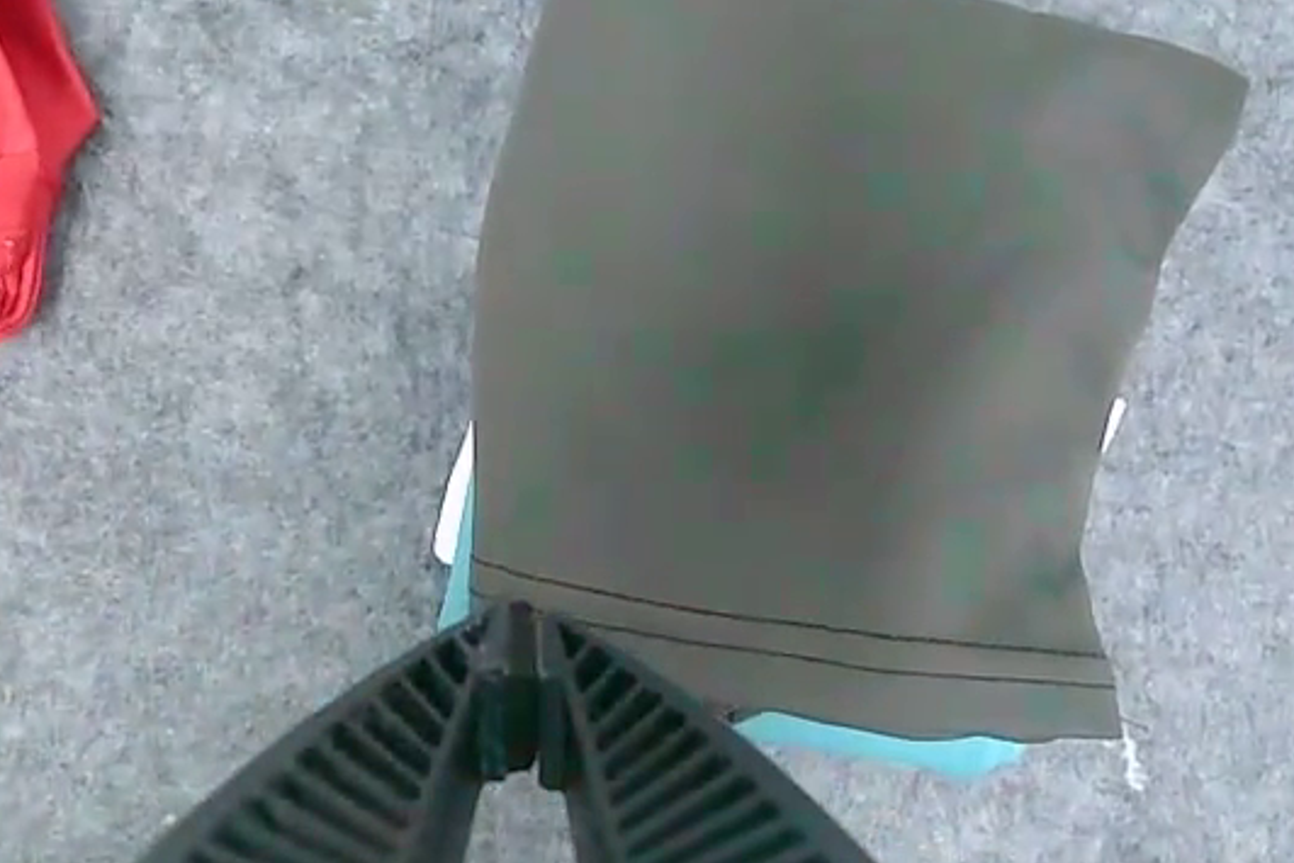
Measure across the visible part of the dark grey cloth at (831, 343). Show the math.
Real size ≈ 14.5 cm
Opposite edges: (481, 274), (1111, 399)
Size in the image = √((1111 − 481)² + (399 − 274)²) = 642 px
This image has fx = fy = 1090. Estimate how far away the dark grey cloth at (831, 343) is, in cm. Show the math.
Distance from the camera = focal length × real size / size in the image = 1090 × 14.5 / 642 = 24.6 cm
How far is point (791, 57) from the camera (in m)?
0.244
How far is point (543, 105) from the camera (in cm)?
23.9
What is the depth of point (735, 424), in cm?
23.8
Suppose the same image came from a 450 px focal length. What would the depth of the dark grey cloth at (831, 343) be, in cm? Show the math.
Distance from the camera = focal length × real size / size in the image = 450 × 14.5 / 642 = 10.2 cm
